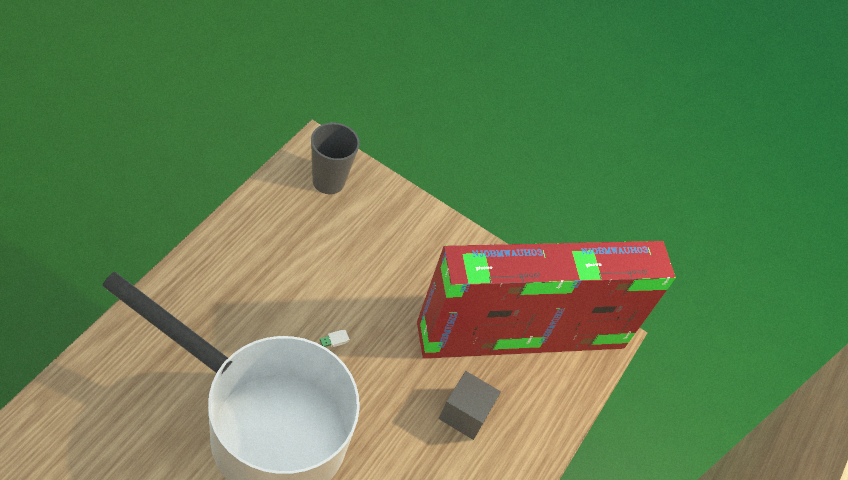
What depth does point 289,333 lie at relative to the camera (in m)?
1.27

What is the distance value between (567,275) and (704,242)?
1218 millimetres

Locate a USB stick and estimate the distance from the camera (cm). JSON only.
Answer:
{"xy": [335, 339], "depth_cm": 126.5}

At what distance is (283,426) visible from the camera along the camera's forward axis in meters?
1.19

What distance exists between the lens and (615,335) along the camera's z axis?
4.289ft

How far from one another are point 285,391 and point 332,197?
31.5 centimetres

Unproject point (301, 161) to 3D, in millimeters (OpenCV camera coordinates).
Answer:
(-179, -115, 1430)

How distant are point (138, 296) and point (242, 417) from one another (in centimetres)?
19.5

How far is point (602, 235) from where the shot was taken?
2.24 metres

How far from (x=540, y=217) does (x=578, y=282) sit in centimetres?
107.6

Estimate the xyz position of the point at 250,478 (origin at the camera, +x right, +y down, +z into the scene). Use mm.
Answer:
(-193, 265, 1088)

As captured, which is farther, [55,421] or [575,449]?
[575,449]

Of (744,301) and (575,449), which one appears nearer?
(575,449)

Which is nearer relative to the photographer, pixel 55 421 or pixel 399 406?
pixel 55 421

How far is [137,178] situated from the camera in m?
2.10

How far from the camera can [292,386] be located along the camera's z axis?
1.22 metres

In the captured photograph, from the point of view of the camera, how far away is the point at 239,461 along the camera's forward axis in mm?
1062

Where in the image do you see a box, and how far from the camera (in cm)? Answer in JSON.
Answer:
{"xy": [541, 297], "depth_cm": 118.9}

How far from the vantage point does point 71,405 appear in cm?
115.9
